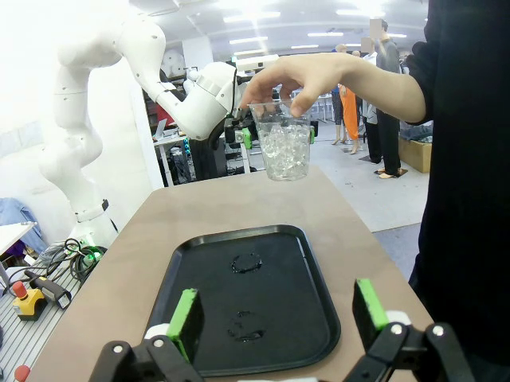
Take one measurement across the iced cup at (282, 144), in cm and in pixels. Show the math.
Real span ≈ 10.6 cm
Opposite edges: (278, 102), (287, 180)
Span in pixels = √((287 - 278)² + (180 - 102)²) = 79 px
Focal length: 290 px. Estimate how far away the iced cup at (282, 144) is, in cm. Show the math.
Distance from the camera = focal length × real span / span in pixels = 290 × 10.6 / 79 = 38.9 cm
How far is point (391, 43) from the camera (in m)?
2.596
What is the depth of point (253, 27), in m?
4.978
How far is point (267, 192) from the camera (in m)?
0.783
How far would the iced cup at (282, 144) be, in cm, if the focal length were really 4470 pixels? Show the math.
Distance from the camera = focal length × real span / span in pixels = 4470 × 10.6 / 79 = 599.8 cm
